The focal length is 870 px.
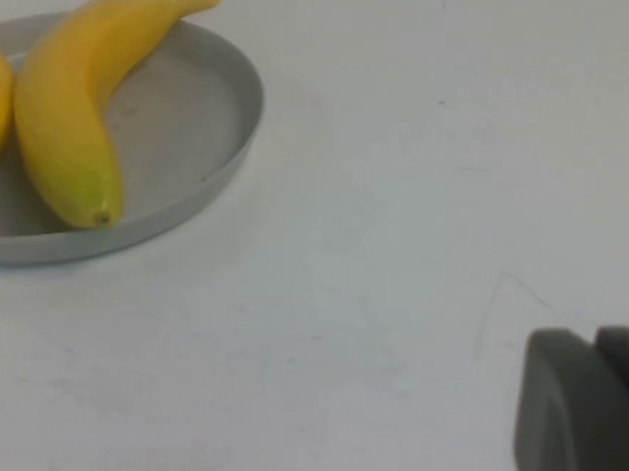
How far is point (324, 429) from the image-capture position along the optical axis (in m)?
0.21

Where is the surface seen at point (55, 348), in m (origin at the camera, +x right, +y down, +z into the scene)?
(-0.069, 0.030, 0.227)

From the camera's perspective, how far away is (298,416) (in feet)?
0.70

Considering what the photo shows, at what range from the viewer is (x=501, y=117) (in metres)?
0.31

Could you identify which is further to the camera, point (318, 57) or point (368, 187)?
point (318, 57)

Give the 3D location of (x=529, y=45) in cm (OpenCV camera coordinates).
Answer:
(8.2, -7.3, 34.2)

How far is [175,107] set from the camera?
299mm

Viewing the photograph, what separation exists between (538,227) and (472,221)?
0.02 meters

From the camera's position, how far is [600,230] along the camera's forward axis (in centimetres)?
26.6

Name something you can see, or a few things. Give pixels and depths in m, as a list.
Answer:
- plate [188,114]: 0.296 m

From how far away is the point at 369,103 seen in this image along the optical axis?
31.0 cm

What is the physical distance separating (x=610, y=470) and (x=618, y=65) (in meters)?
0.28

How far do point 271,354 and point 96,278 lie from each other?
0.188 feet

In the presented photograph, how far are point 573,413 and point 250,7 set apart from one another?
29.2 centimetres

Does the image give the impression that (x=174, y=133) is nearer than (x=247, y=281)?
No

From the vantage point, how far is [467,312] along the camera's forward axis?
24.1 cm

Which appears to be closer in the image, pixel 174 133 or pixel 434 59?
pixel 174 133

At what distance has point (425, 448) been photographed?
0.21 m
